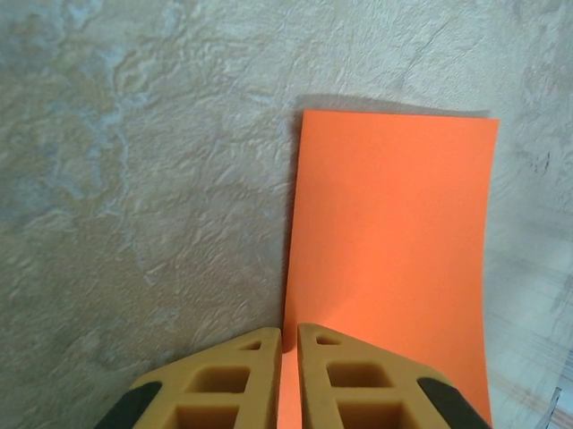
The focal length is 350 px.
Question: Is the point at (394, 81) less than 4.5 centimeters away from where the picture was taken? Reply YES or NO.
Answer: NO

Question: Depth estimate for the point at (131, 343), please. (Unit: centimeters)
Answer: Roughly 6.7 centimeters

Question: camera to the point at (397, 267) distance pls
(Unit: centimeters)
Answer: Roughly 12.1 centimeters

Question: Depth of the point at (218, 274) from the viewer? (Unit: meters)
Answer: Roughly 0.076 meters

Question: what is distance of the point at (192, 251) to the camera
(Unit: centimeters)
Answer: Roughly 7.0 centimeters

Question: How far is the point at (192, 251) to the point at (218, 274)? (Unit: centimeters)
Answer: Roughly 0.9 centimeters

